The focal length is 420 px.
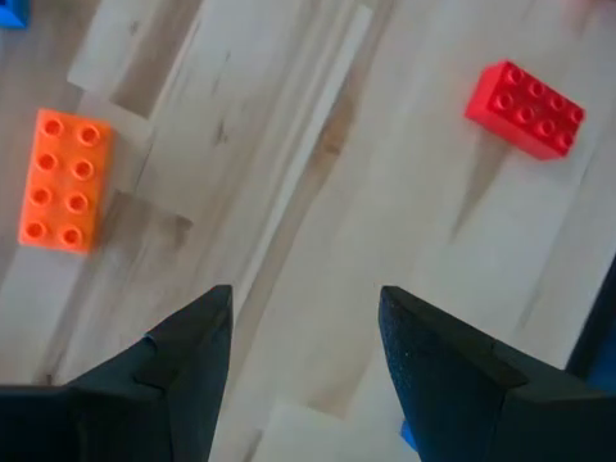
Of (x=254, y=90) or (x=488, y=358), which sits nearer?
(x=488, y=358)

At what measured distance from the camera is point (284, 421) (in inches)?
9.75

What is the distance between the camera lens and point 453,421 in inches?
2.98

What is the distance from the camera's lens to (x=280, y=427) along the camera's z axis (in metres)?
0.25

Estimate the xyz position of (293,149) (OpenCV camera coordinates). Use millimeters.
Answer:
(-9, -46, 237)

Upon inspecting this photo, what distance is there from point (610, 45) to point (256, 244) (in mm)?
270

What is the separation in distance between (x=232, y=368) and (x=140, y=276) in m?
0.07

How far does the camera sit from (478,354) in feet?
0.24

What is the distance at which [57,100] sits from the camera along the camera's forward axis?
0.658 feet

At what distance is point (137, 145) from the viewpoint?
0.699 feet

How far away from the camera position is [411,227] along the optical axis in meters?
0.26

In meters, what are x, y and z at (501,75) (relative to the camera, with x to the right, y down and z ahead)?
(0.110, -0.090, 0.248)

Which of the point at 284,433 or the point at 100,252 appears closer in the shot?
the point at 100,252

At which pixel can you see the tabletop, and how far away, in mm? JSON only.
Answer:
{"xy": [248, 154], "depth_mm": 230}

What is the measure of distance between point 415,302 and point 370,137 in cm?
16.8

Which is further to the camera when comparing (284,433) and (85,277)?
(284,433)

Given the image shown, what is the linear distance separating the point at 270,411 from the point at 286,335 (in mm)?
47

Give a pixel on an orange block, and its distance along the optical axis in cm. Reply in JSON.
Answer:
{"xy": [64, 177], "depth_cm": 18.6}

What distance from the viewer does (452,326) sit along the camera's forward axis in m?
0.09
